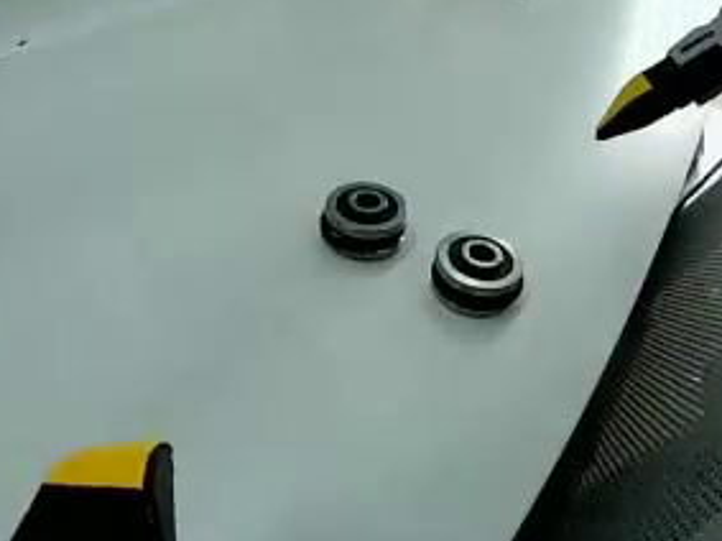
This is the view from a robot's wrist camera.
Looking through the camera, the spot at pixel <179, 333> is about 22.5 cm away.
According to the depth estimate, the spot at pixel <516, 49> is 53.0 cm from the camera.
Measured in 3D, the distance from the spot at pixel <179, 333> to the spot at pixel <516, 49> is 47.2 cm.
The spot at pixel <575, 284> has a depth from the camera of 26.4 cm.
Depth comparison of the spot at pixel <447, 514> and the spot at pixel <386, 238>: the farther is the spot at pixel <386, 238>.
